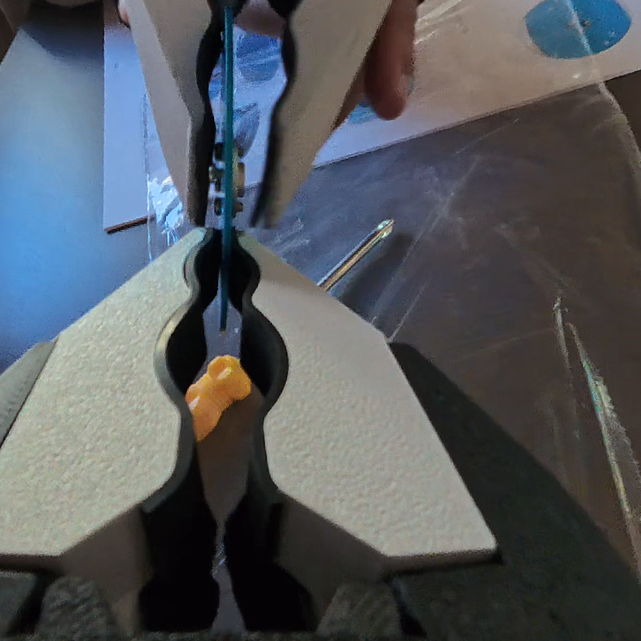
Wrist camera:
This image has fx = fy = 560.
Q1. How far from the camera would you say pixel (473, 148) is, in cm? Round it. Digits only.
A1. 21

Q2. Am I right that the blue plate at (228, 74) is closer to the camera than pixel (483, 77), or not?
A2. yes

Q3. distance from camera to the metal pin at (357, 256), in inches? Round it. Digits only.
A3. 8

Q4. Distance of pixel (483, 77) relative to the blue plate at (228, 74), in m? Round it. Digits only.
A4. 0.14

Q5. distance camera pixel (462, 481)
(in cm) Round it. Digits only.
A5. 8

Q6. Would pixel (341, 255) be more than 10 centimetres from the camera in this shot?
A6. yes

